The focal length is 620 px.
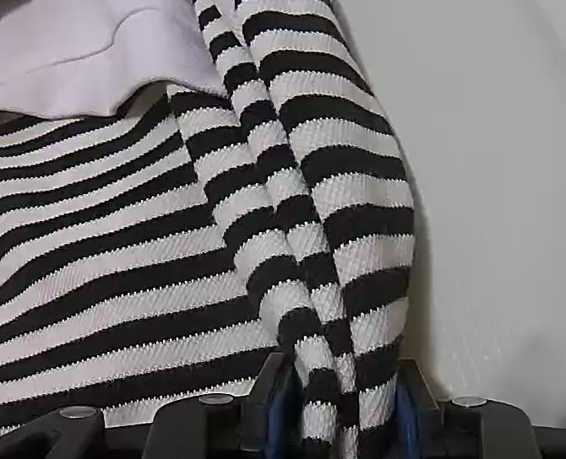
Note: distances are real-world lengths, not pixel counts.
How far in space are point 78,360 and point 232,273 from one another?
0.046 m

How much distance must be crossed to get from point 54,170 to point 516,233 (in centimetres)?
13.2

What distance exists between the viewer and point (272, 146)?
151mm

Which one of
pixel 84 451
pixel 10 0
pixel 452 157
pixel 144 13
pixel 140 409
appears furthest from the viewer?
pixel 10 0

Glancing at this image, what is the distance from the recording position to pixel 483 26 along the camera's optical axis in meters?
0.181

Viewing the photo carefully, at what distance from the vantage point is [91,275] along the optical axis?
0.522ft

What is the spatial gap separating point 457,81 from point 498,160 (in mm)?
29

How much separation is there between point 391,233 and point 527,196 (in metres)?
0.048

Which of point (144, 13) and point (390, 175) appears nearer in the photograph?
point (390, 175)

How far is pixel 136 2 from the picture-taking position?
206 millimetres

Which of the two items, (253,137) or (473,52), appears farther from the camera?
(473,52)

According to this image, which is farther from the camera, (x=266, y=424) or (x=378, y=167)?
(x=378, y=167)

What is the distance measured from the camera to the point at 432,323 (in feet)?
0.508

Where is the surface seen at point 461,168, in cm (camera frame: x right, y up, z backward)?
(4.8, 1.7, -16.7)

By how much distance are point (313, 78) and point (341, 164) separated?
2.5cm

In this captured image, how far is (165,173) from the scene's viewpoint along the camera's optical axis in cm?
16.7

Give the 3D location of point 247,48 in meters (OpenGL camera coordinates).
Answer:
(-0.010, 0.048, -0.164)

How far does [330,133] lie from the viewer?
14.3 centimetres

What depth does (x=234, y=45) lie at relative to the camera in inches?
6.58

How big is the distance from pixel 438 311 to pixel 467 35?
0.086 metres

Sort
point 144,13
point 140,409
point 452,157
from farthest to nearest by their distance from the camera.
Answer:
point 144,13, point 452,157, point 140,409

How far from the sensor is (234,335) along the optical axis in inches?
5.69

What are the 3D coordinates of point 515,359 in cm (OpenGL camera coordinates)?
(5.7, -3.2, -14.6)
